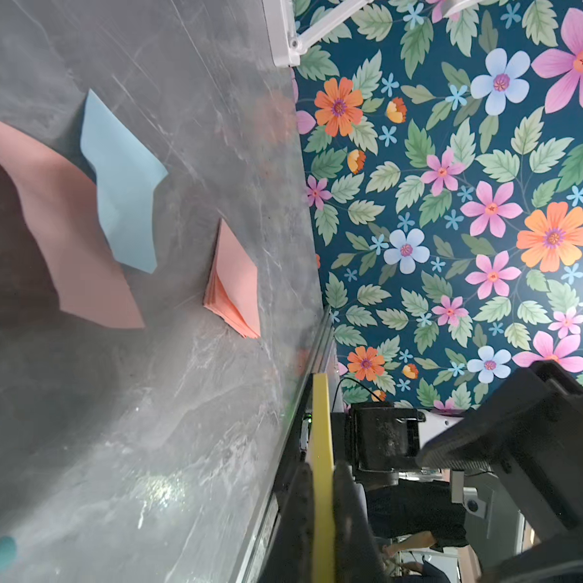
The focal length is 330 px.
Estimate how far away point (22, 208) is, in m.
0.124
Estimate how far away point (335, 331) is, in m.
0.775
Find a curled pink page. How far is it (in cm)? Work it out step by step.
Pixel: (54, 187)
Edges: (33, 235), (96, 205)
Size in pixels = √((96 − 33)² + (235 − 205)²) = 70 px
Physical size ≈ 3.0 cm
Distance from the camera = focal length × physical size ÷ size in pixels = 330 × 3.0 ÷ 70 = 14.1 cm
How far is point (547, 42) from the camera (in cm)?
52.1
